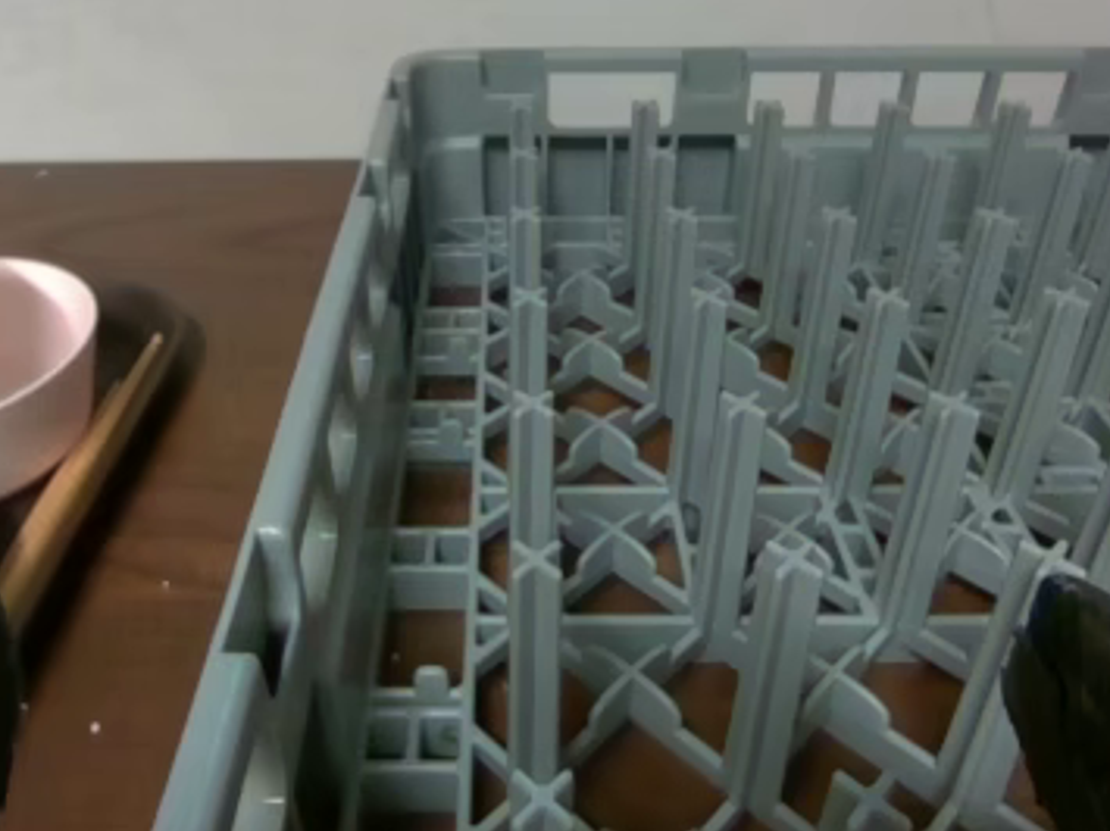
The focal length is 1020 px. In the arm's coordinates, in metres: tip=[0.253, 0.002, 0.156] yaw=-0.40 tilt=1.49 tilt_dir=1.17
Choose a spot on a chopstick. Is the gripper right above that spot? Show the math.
Chopstick: pixel (85, 479)
Spot straight below the gripper: below the picture
Offset right in the picture ≈ -0.144 m
Offset up in the picture ≈ 0.202 m
Picture right, in the arm's axes = (cos(yaw), sin(yaw)) = (cos(-0.40), sin(-0.40)) = (0.921, -0.389)
Picture up, in the arm's axes = (-sin(yaw), cos(yaw)) = (0.389, 0.921)
Move = offset right × picture right + offset up × picture up = -0.144 × (0.921, -0.389) + 0.202 × (0.389, 0.921) = (-0.054, 0.242) m
New position = tip + move = (0.253, 0.002) + (-0.054, 0.242) = (0.199, 0.244) m
Length of the move = √((-0.054)² + 0.242²) = 0.248 m
Lined up (within 0.02 m)? 0.248 ≥ 0.02, so no
